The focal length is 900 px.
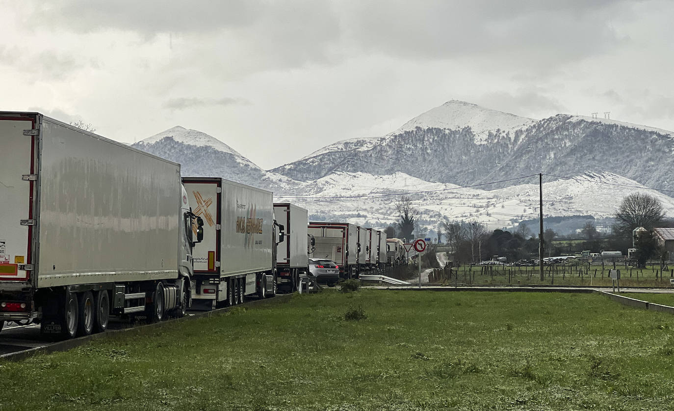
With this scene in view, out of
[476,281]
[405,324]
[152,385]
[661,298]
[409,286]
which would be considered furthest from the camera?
[476,281]

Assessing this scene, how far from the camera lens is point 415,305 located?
30734mm

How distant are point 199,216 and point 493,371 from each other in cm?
1574

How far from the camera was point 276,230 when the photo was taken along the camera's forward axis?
38250 mm

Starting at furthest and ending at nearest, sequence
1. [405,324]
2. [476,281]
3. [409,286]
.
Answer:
[476,281] > [409,286] > [405,324]

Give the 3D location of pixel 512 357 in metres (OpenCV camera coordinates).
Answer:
(2.89, 2.51, 14.79)

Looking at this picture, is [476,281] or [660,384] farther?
[476,281]

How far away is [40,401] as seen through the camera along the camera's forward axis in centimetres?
962

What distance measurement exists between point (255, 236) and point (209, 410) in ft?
75.2

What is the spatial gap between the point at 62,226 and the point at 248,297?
820 inches

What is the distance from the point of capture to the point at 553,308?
94.4 feet

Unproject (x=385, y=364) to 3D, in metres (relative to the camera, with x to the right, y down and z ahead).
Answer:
(0.74, 2.42, 13.62)

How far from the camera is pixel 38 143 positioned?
14.7 metres

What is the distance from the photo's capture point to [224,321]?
22.1 metres

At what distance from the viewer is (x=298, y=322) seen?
72.2 feet

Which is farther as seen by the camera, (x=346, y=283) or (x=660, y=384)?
(x=346, y=283)

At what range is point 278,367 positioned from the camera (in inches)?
518

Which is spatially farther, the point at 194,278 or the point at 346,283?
the point at 346,283

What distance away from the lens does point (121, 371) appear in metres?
12.1

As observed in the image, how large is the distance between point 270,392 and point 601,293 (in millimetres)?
33753

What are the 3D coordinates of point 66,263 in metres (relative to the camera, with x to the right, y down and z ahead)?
(-4.80, 1.03, 15.96)

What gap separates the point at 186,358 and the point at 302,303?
1790 cm

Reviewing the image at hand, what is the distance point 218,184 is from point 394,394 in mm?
17281
